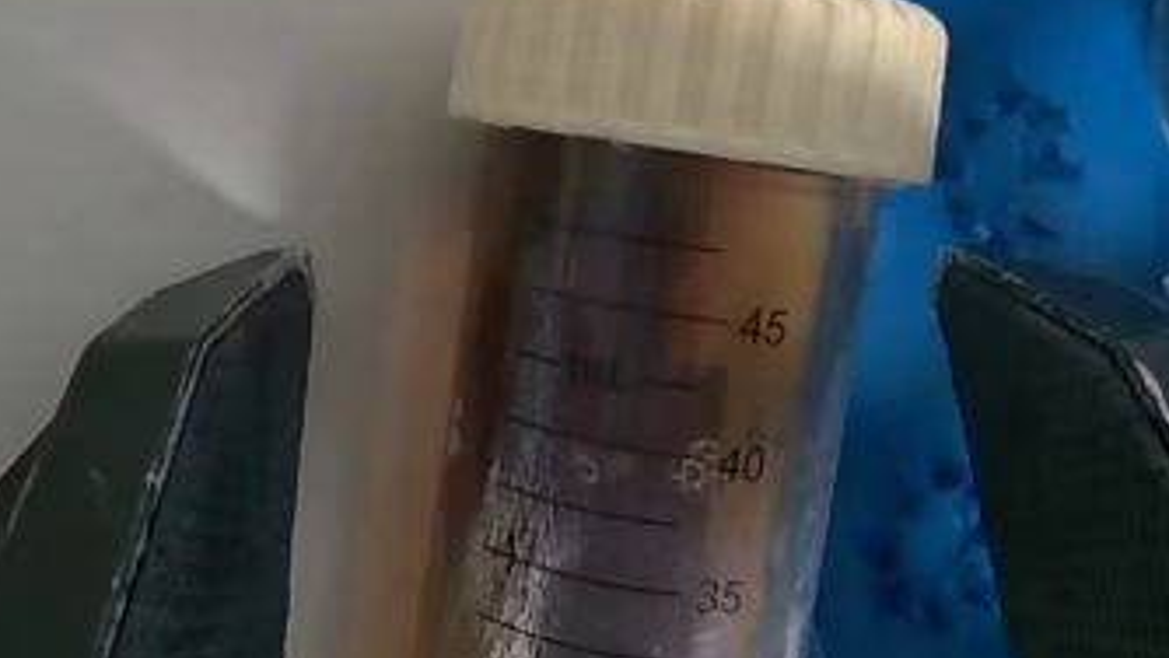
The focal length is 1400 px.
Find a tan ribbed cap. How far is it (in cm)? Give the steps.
Position in the image: (649, 50)
Edges: (465, 22), (939, 92)
Span in the image = sqrt((939 - 465)^2 + (92 - 22)^2) = 479 px
True span ≈ 3.4 cm
Depth = focal length * true span / span in the image = 1400 * 3.4 / 479 = 9.9 cm
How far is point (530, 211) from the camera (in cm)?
10.0
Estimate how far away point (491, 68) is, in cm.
9.8
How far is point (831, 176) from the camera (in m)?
0.096
